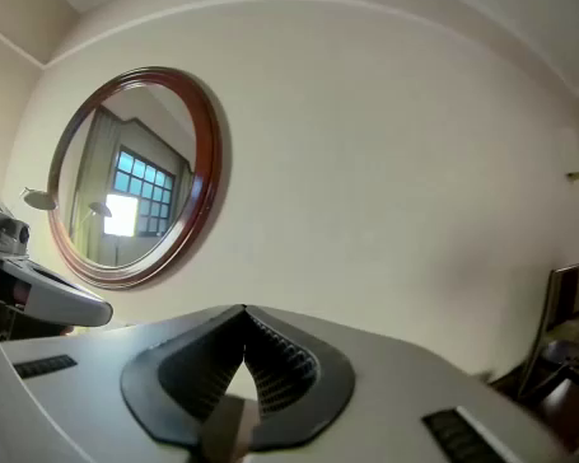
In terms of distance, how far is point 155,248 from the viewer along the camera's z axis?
448mm

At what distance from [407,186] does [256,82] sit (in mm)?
508

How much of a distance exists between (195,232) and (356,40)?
31.51 inches

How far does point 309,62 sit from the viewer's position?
1.505 ft

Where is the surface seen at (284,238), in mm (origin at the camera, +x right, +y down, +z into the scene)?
(-12, 17, 463)

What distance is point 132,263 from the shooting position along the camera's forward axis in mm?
447

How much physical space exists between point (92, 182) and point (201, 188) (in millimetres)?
492

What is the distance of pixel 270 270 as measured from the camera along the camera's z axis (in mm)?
463

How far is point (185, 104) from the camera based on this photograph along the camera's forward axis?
452mm

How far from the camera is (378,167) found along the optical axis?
463 millimetres

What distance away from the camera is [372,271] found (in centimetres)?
46.3

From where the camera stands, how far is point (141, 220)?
0.453 m

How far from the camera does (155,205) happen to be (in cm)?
45.4

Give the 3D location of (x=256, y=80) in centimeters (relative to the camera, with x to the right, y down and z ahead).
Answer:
(-7.9, -44.3, 45.8)

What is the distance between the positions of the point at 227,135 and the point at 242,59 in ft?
0.955

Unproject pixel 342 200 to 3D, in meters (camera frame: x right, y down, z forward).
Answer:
(0.129, -0.073, 0.463)

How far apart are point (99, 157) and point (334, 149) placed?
808mm

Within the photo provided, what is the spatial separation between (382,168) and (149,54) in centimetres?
96.9
